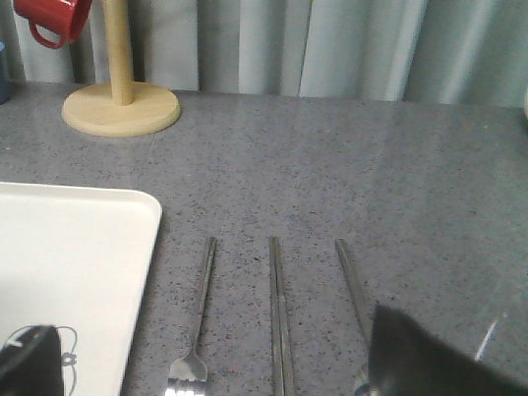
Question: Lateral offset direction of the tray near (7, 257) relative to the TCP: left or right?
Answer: left

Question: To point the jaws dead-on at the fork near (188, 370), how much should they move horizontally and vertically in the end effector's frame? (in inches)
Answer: 0.7 in to the left; 5.0 in down

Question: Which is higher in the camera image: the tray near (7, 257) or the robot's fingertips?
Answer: the tray near (7, 257)

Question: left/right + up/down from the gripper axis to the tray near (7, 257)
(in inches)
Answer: 6.7 in to the left; 3.7 in down

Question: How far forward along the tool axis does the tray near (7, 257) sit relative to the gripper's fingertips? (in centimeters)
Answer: 26.2 cm

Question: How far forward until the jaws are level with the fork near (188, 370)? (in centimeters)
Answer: 16.2 cm

